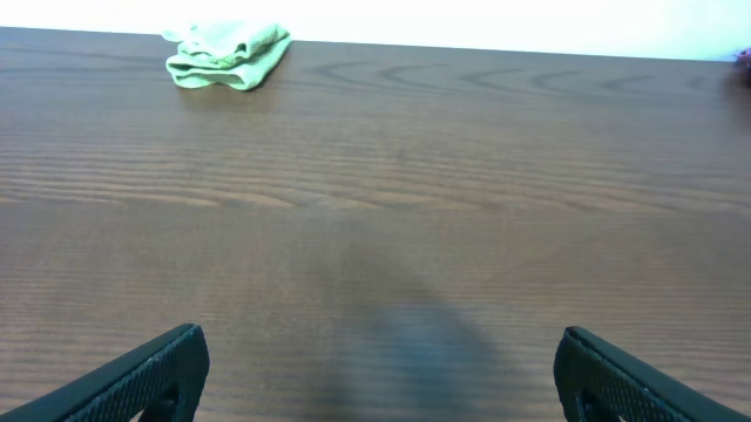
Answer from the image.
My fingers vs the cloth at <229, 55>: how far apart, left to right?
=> left by 16.9 centimetres
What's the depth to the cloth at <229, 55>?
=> 42.9 centimetres
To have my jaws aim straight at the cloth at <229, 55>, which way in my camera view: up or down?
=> up
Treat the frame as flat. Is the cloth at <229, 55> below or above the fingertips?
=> above
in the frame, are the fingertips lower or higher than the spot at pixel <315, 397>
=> higher
